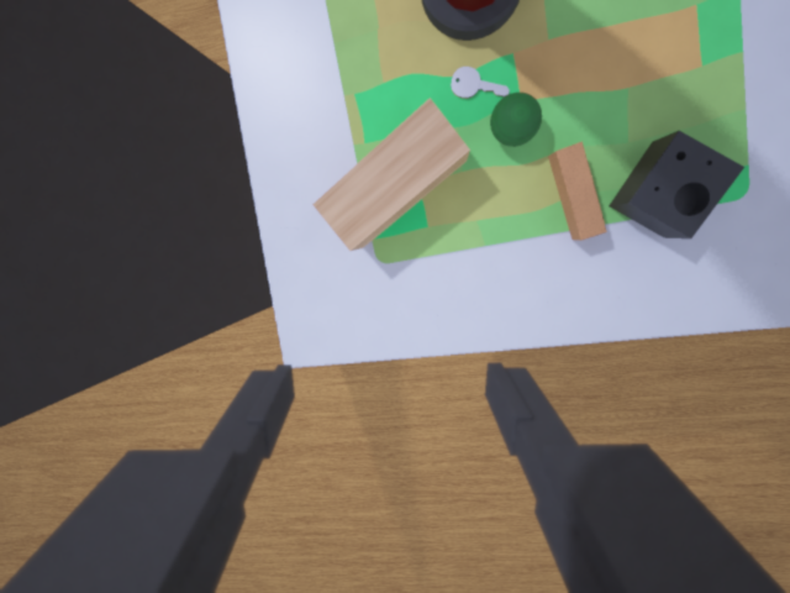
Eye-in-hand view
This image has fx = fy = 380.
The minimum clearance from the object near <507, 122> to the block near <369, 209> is 28 millimetres.
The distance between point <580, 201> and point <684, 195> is 83 millimetres.
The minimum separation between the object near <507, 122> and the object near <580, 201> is 22 millimetres.
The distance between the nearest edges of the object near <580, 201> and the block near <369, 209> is 73 millimetres.
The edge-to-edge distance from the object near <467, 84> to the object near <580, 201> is 67 millimetres.
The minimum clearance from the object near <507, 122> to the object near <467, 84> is 11 millimetres.
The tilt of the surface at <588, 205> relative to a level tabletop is 0°.
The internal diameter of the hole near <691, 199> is 26 millimetres.
